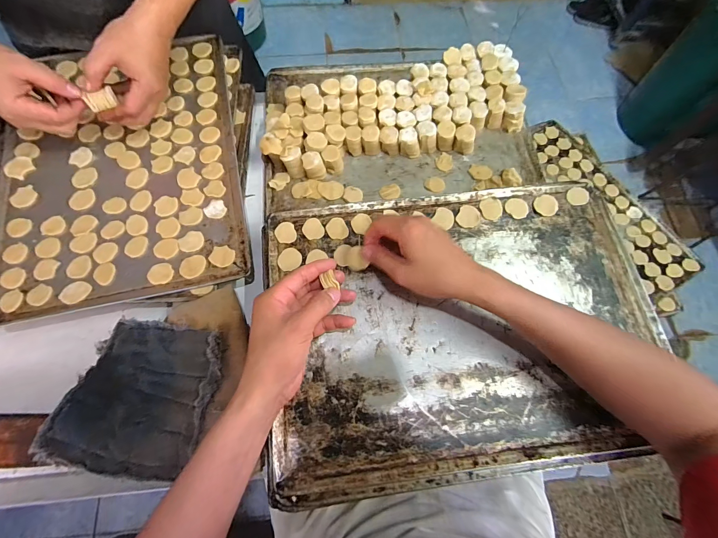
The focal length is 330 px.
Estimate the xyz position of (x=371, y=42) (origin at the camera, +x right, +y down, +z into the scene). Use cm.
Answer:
(7.4, -130.8, 191.4)

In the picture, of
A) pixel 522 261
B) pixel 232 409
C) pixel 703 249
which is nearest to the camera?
pixel 232 409

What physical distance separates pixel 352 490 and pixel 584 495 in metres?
1.154

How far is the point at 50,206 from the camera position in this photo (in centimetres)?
47.0

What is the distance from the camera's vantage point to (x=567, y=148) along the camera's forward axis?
791 mm

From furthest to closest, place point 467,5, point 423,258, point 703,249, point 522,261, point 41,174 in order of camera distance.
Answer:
point 467,5, point 703,249, point 41,174, point 522,261, point 423,258

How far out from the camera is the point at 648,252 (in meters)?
0.692

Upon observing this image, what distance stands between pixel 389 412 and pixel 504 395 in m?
0.135

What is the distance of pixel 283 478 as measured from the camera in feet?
1.113

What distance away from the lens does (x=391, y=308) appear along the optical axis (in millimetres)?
414

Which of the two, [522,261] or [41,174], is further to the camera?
[41,174]

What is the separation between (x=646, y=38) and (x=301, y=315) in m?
2.519

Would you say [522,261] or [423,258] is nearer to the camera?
[423,258]

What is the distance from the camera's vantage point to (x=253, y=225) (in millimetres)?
519

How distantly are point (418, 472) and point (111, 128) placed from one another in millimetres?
648

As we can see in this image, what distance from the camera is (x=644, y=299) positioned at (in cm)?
41.5

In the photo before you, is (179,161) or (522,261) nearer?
(522,261)

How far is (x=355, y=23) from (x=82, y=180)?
1.945 meters

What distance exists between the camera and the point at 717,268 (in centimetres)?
143.0

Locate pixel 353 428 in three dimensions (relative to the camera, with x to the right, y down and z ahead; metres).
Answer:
(-0.006, 0.175, 0.363)

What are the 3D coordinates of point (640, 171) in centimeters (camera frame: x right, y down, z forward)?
(128.5, -44.6, 151.5)

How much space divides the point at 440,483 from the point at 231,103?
60.3 centimetres

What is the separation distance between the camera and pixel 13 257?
1.445ft
